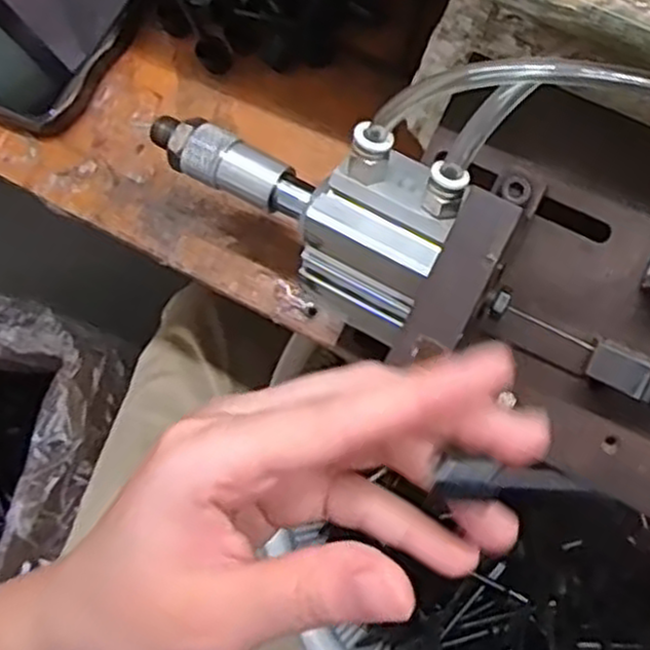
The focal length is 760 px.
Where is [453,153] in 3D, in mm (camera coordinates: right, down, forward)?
(45, -61, 258)

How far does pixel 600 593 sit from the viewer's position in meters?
0.483

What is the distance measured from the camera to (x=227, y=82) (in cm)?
40.2

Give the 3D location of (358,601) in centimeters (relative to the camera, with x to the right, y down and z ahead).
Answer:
(0.9, 6.2, 18.4)

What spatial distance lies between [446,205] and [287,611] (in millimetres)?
140

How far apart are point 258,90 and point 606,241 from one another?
20.2cm

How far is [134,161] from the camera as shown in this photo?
402 mm

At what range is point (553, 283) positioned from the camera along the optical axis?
31.2 cm

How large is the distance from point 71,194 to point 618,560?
1.273 ft

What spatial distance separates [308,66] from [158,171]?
0.307 feet

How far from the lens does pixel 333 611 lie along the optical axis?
7.44 inches

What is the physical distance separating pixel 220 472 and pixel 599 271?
0.597ft

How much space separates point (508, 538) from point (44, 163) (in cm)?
30.9

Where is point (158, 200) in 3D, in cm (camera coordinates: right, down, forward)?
(-8.1, -6.4, 39.4)

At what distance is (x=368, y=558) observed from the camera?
182 mm

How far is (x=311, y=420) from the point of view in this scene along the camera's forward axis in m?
0.202

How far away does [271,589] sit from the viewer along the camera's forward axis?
196mm

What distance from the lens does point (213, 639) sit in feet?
0.666
